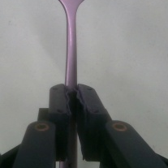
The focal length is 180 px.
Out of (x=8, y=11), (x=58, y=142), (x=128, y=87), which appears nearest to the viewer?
(x=58, y=142)

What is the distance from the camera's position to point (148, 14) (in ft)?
0.521

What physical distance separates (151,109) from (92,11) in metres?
0.099

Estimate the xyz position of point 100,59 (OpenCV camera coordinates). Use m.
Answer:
(0.013, -0.021, 0.156)

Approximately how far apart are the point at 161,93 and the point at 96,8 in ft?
0.301

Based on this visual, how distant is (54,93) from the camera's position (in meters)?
0.091

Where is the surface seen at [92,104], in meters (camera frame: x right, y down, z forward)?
(0.004, 0.010, 0.084)

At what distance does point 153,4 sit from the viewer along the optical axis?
6.30 inches

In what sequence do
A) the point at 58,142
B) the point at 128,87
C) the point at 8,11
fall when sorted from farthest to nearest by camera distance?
the point at 8,11 → the point at 128,87 → the point at 58,142

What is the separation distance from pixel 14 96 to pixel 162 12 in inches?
5.76

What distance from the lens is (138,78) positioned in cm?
14.9

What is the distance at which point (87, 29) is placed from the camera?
0.534 feet

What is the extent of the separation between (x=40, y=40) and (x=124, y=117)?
101mm

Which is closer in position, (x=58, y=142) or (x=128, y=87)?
(x=58, y=142)

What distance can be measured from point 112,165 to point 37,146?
2.7cm

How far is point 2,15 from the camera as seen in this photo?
177 millimetres

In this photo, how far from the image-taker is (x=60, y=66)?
0.159 m

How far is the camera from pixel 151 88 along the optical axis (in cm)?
14.7

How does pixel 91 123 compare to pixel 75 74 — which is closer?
pixel 91 123

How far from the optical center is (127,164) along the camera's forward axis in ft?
0.178

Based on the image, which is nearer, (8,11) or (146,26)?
(146,26)

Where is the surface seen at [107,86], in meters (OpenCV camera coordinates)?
(0.019, 0.002, 0.151)
